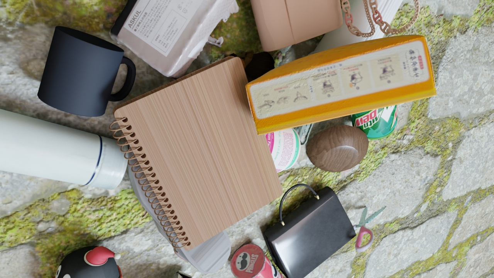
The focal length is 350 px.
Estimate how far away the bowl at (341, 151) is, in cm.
66.6
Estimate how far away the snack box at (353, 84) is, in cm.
44.7
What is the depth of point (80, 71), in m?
0.372
